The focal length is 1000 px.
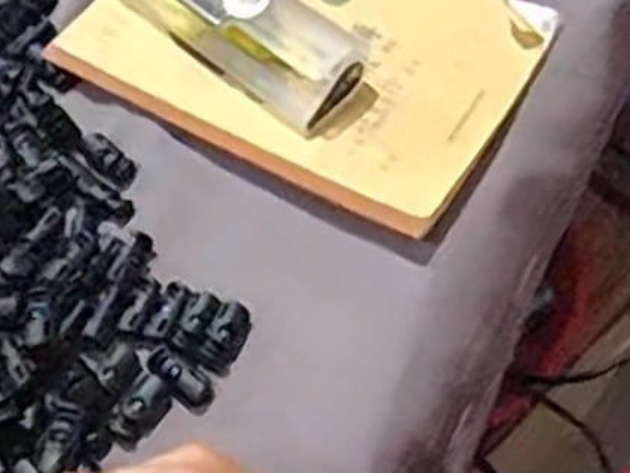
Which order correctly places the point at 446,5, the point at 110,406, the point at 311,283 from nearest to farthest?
1. the point at 110,406
2. the point at 311,283
3. the point at 446,5

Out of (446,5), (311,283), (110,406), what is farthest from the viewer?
(446,5)

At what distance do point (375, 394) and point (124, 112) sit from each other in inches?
6.92

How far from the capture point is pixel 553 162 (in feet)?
1.578

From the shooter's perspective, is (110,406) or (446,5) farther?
(446,5)

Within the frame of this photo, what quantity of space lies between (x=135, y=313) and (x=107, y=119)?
104 millimetres

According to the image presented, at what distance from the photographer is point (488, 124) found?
454 millimetres

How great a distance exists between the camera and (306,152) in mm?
449

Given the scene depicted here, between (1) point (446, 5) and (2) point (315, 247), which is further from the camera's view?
(1) point (446, 5)

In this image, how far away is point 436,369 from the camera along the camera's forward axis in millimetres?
420

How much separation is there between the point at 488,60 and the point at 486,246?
0.303ft

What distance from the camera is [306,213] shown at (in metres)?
0.445

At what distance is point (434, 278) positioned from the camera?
1.406ft

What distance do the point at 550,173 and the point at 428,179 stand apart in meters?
0.074

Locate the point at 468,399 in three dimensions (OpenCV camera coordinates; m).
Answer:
(0.065, 0.069, 0.440)

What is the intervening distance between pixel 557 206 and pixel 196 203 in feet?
0.569

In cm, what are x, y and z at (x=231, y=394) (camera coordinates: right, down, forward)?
(-3.4, 6.3, 40.5)

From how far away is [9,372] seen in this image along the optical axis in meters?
0.384

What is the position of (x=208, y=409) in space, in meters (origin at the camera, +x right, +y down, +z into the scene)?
(-0.042, 0.069, 0.400)

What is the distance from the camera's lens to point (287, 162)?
443 millimetres

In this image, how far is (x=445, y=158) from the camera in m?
0.445

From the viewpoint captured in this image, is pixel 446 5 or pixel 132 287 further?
pixel 446 5

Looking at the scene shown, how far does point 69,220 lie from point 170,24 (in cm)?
11.6
